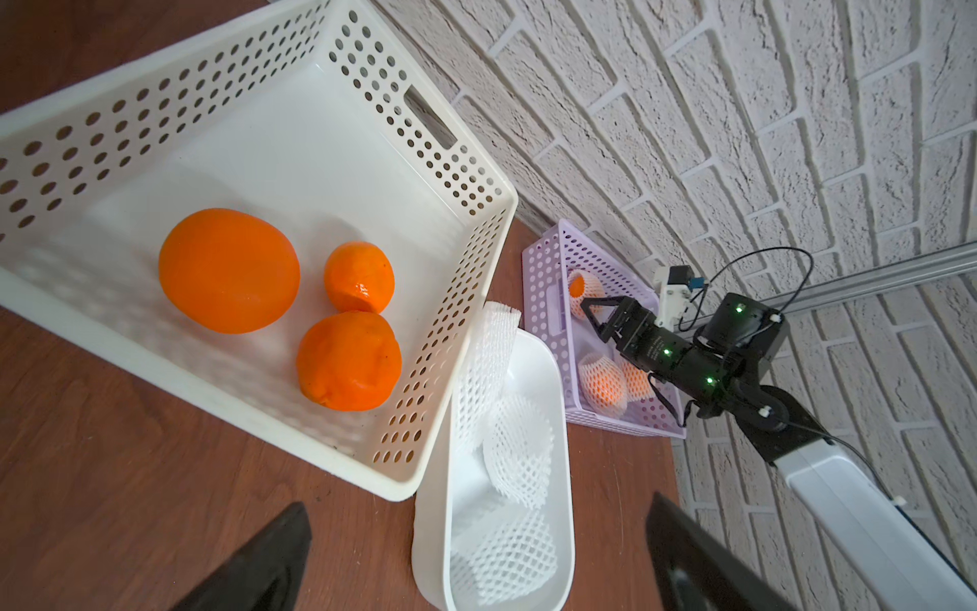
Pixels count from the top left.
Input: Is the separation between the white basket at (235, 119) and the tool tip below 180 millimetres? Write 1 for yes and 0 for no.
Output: 0
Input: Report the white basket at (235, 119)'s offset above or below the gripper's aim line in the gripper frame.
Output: 95 millimetres up
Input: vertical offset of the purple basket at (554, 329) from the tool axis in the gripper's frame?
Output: 124 millimetres down
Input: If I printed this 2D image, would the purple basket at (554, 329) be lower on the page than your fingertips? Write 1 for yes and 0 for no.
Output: 0
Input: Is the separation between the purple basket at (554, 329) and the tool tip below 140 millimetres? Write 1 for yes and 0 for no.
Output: 0
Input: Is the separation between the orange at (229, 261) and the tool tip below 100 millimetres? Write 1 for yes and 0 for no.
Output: 0
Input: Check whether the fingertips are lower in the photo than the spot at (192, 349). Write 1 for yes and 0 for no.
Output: 1
